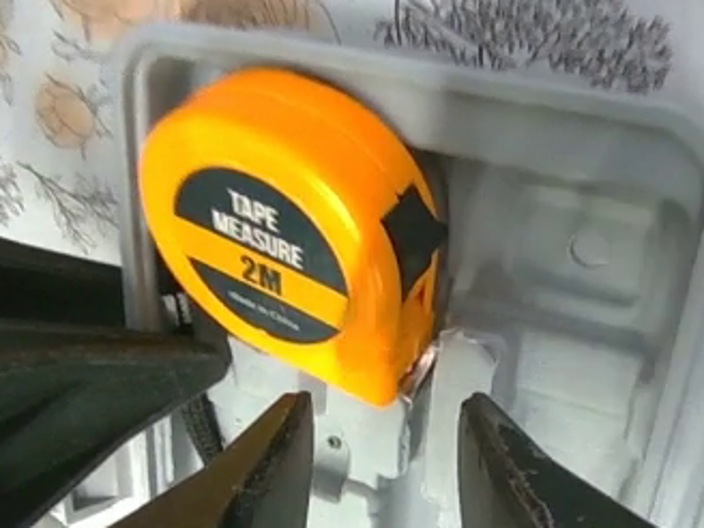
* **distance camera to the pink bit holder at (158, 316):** not found
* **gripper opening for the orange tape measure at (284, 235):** 62 mm
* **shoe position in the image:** not visible
